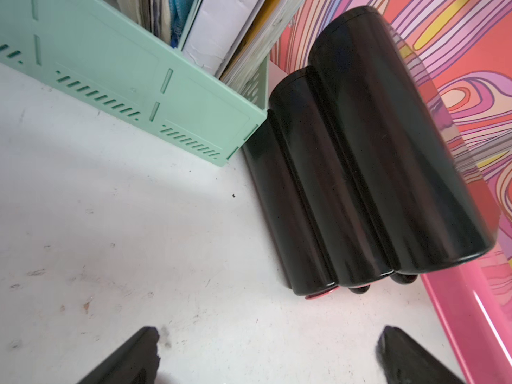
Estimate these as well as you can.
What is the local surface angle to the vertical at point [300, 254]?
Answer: approx. 14°
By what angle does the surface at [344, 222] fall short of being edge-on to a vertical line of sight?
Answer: approx. 22°
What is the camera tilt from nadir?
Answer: approx. 45°
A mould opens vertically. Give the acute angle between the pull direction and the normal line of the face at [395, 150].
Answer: approx. 71°
